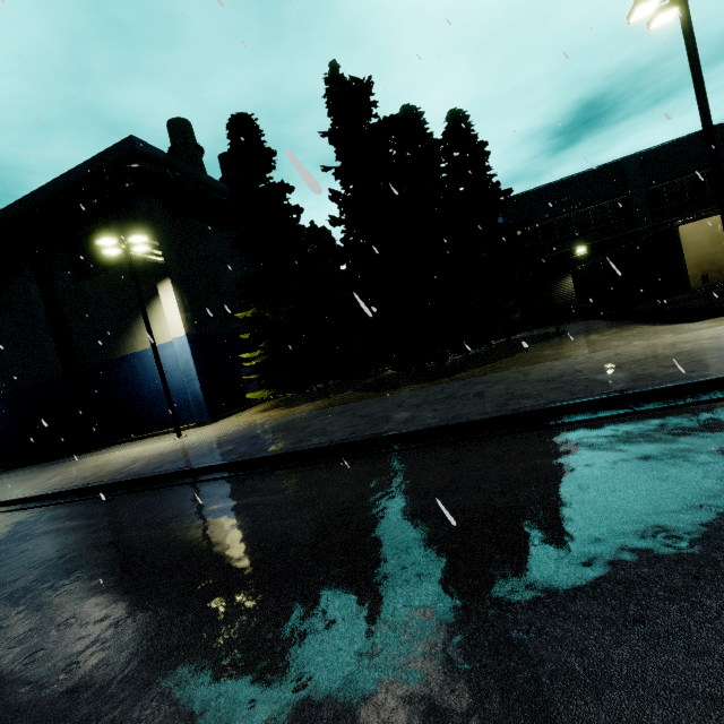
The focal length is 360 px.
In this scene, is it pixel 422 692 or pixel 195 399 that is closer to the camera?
pixel 422 692

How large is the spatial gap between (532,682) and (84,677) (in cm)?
391

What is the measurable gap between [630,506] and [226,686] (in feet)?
13.5

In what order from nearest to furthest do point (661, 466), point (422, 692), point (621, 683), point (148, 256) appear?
point (621, 683) < point (422, 692) < point (661, 466) < point (148, 256)

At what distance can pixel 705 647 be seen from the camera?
2.23 metres

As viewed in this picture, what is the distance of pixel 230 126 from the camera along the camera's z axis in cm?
2027

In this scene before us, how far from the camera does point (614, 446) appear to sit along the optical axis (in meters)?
5.21

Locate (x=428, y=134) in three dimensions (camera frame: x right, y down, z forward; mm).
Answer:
(3319, -11433, 18156)

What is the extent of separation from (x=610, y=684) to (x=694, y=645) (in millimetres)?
619

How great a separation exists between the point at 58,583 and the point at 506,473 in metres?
6.91

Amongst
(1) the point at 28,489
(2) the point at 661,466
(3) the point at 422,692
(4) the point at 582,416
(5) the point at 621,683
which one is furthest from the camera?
(1) the point at 28,489

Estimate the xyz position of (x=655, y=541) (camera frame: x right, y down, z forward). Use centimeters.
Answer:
(259, 158, 320)

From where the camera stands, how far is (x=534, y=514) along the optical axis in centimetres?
407

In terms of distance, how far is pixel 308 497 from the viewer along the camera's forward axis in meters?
6.30

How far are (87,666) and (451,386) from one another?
10.3 metres

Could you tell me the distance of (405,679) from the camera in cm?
253

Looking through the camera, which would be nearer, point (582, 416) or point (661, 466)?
point (661, 466)

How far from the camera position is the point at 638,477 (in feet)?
13.9

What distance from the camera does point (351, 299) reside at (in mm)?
16672

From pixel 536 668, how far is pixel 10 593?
7.43m

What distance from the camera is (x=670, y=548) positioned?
3.08 metres

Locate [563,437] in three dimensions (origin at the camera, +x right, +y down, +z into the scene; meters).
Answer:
(3.35, 1.25, 6.01)

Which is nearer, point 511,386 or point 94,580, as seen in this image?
point 94,580
